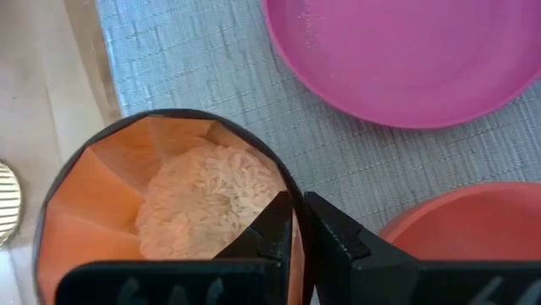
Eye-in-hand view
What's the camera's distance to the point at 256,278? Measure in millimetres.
35 millimetres.
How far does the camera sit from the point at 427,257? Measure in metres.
0.175 metres.
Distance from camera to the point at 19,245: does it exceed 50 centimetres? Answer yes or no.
No.
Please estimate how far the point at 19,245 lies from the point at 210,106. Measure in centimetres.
17.4 centimetres.
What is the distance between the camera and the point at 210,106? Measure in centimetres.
19.9 centimetres.
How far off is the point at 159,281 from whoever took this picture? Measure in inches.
1.4 inches.
